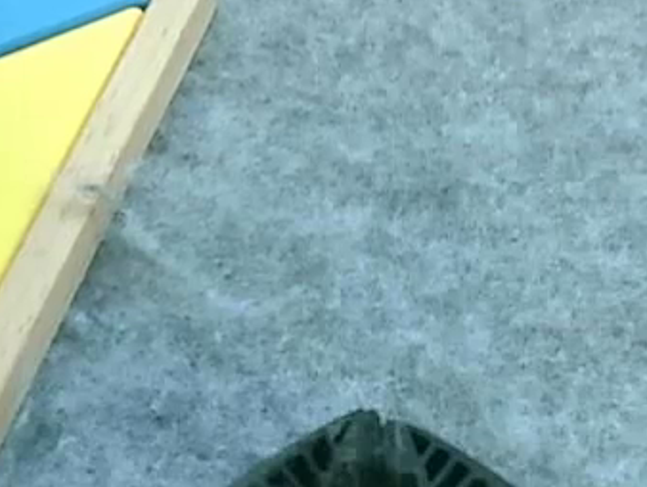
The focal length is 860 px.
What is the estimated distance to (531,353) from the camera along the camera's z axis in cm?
15.6

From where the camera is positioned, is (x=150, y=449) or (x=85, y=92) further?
(x=85, y=92)

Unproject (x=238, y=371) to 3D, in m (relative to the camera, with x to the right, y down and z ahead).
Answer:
(-0.016, 0.023, 0.162)

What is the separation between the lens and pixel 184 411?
0.160 metres

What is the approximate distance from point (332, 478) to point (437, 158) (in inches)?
3.28

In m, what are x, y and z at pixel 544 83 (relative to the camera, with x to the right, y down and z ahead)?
(0.046, -0.034, 0.178)

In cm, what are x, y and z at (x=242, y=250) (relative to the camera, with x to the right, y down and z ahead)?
(-1.6, 0.1, 17.1)

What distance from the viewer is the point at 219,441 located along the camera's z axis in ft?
0.516

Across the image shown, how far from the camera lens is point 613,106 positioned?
0.570ft

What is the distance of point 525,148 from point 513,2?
36mm

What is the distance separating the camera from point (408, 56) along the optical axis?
0.603 ft

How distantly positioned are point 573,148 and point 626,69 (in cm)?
2.2

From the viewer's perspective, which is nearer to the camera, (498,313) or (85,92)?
(498,313)

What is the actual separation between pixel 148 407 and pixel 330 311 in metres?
0.037

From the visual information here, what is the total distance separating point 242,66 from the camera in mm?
188

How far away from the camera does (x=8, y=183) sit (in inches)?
6.87

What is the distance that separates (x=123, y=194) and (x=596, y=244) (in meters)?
0.094

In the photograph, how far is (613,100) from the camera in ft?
0.571

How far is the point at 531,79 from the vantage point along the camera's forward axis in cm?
17.8

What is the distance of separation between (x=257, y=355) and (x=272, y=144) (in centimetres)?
4.4

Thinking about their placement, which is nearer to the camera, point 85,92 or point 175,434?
point 175,434
